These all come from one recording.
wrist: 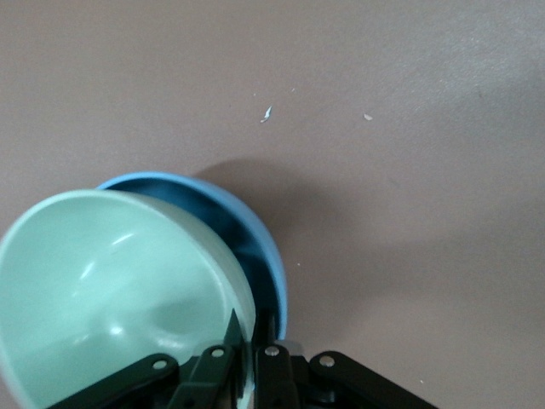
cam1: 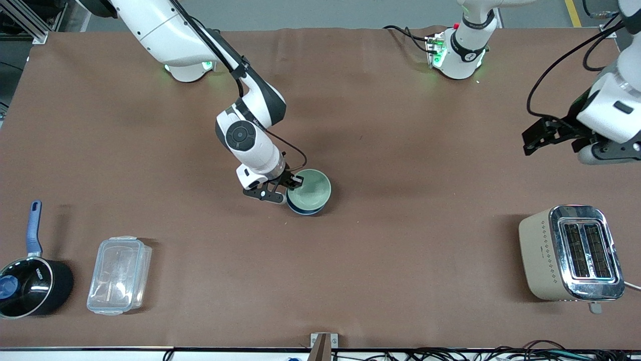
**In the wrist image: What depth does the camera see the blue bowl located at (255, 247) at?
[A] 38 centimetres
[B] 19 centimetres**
B

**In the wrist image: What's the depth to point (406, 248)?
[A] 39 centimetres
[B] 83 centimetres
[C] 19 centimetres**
C

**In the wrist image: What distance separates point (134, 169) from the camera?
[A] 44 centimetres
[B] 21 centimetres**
B

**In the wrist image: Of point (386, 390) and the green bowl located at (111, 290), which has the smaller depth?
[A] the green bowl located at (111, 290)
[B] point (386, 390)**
B

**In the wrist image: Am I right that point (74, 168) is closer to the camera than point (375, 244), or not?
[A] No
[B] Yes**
A

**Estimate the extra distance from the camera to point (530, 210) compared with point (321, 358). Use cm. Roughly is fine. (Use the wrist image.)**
6 centimetres

